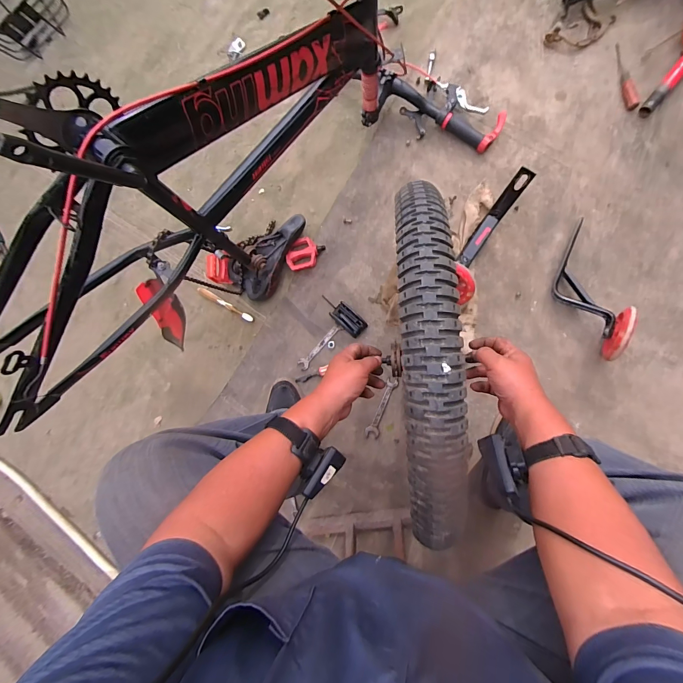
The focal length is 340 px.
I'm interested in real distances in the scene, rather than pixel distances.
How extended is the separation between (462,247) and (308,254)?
35.8 cm

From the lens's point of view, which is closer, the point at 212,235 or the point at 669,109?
the point at 212,235

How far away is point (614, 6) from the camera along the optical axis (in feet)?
2.33

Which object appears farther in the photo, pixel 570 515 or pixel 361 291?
pixel 361 291

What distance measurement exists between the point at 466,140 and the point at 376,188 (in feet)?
0.72

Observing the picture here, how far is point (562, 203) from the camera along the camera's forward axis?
73.3 cm

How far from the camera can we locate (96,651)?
0.632 feet

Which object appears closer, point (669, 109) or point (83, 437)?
point (669, 109)

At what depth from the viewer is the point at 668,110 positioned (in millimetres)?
704

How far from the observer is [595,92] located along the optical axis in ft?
2.39

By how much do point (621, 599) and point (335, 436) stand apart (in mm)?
592

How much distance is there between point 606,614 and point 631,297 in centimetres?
67.2

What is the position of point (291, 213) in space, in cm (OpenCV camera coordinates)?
(-12.5, -31.8, 83.5)

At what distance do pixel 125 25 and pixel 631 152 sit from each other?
4.127 ft

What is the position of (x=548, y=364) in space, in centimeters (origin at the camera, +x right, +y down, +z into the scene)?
(44.9, 5.0, 73.0)

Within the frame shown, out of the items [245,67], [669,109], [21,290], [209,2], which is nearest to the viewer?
[245,67]

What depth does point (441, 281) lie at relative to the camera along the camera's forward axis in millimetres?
296

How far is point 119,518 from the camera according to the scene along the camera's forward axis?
0.36 m

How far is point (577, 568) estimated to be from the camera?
283 millimetres

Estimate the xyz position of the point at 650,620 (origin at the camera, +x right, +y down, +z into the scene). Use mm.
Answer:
(218, 197, 237)

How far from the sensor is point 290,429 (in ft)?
1.38

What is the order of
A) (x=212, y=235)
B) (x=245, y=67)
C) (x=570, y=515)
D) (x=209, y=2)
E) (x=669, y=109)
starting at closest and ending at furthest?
(x=570, y=515), (x=245, y=67), (x=212, y=235), (x=669, y=109), (x=209, y=2)

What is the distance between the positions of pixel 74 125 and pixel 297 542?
55.0cm
